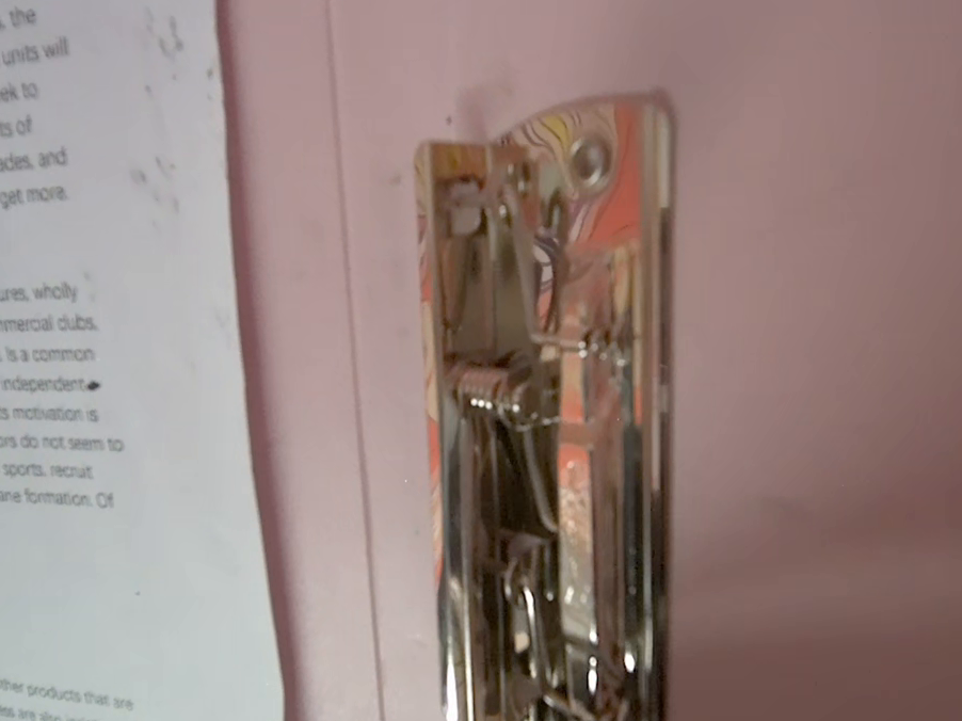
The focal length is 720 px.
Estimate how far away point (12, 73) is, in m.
0.118
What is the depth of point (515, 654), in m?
0.104
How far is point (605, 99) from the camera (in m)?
0.080
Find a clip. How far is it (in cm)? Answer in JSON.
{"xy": [544, 210], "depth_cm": 8.7}
